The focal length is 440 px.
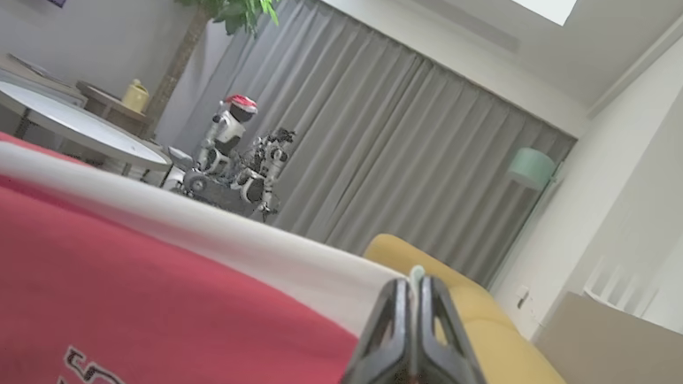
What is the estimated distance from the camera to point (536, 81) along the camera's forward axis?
3.486 meters

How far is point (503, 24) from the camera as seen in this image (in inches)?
127.86

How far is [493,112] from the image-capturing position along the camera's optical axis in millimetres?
3576

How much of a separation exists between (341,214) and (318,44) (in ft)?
4.791

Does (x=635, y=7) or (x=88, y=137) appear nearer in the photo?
(x=88, y=137)

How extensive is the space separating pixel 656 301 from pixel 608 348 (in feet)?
1.856

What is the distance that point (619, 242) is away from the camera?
1476 millimetres

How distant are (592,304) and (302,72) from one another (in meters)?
3.269

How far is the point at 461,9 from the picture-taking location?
341.0 cm

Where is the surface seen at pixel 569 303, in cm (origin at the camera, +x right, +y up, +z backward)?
(80.6, -39.1, -141.7)

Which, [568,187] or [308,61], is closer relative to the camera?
[568,187]

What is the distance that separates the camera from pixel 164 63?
3607 mm

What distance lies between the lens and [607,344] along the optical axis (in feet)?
3.184

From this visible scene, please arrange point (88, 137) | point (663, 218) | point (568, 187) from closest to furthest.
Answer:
point (663, 218) < point (88, 137) < point (568, 187)

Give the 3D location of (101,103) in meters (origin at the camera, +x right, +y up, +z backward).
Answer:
(-1.389, 0.498, -2.873)

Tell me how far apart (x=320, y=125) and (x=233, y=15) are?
1.018 m

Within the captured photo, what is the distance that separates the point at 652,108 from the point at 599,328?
3.935 feet

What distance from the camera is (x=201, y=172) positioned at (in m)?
3.476

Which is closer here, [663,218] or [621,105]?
[663,218]

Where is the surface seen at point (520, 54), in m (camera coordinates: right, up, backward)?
(1.400, 1.079, -3.424)

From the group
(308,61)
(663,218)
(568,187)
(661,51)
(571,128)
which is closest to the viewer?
(663,218)

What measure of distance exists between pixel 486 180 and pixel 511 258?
750 mm

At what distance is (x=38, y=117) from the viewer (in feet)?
6.231
